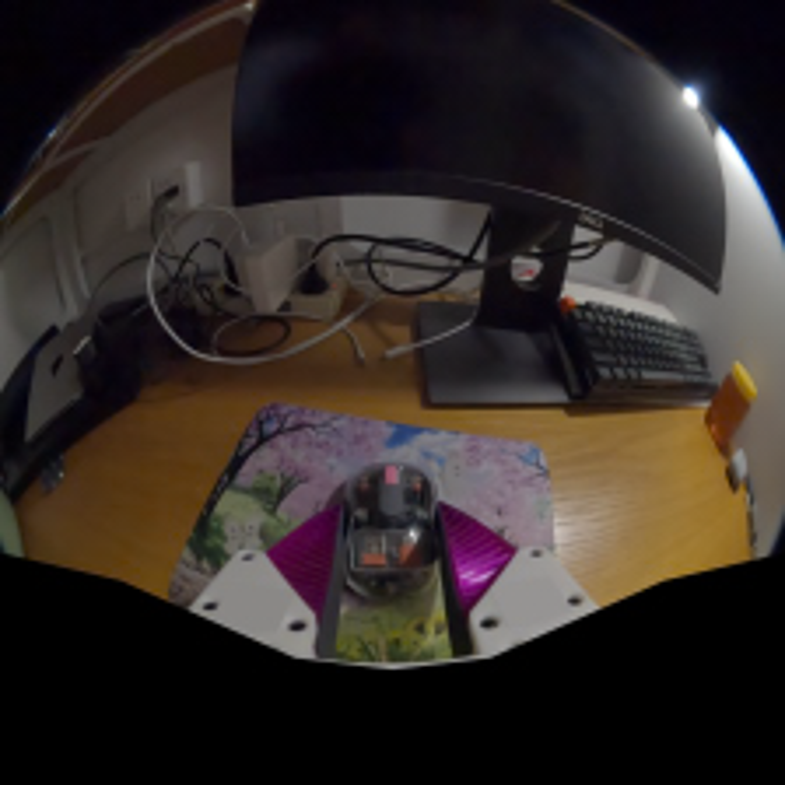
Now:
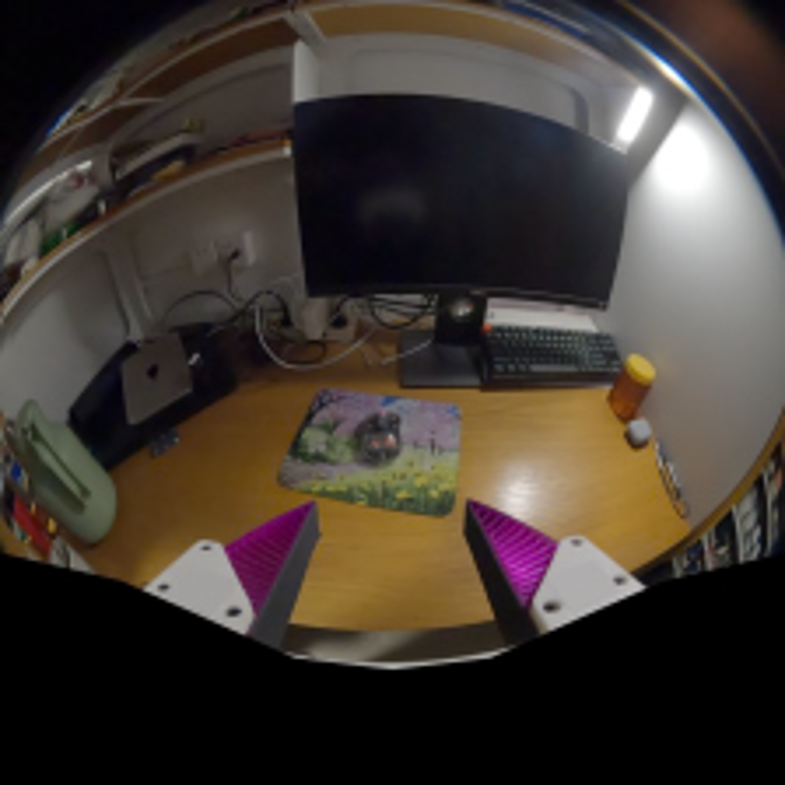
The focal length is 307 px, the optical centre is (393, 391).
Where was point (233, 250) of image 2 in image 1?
[169, 188]
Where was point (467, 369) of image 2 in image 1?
[541, 373]
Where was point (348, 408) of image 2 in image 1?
[315, 450]
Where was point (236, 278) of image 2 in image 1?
[176, 229]
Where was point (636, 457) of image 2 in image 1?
[734, 502]
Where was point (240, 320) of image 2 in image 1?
[172, 289]
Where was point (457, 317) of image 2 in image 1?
[520, 281]
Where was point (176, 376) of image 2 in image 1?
[73, 373]
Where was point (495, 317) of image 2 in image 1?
[566, 291]
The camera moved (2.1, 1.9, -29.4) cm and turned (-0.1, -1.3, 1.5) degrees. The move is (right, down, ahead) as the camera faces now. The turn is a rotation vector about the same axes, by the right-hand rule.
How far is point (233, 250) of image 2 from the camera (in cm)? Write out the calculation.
Same point in image 1: (169, 188)
Lens distortion: too large to triangulate
Depth ≈ 60.3 cm
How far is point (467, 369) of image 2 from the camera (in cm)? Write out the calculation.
Same point in image 1: (541, 373)
Lens distortion: too large to triangulate
Depth ≈ 59.7 cm
